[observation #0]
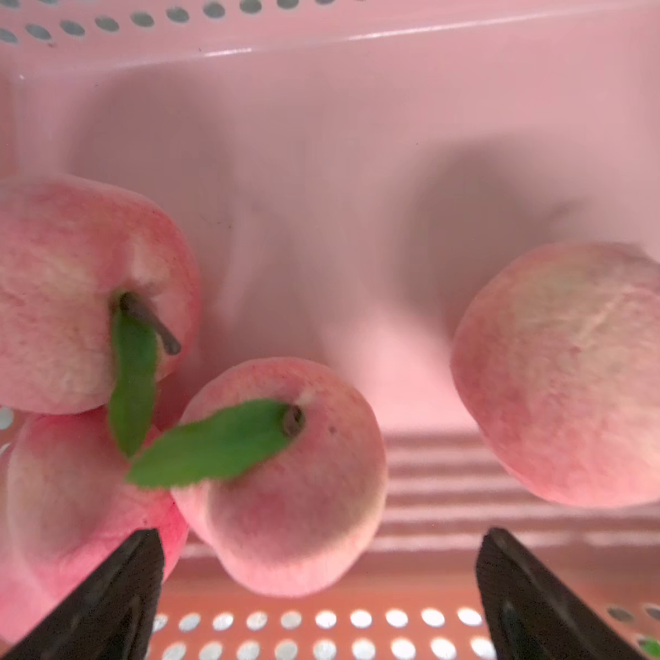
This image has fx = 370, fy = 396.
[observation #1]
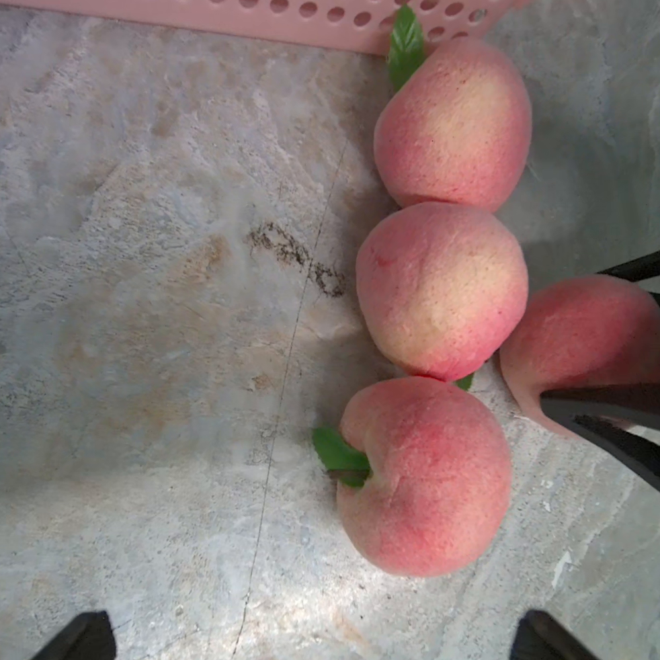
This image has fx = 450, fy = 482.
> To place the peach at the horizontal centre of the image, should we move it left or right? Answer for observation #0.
left
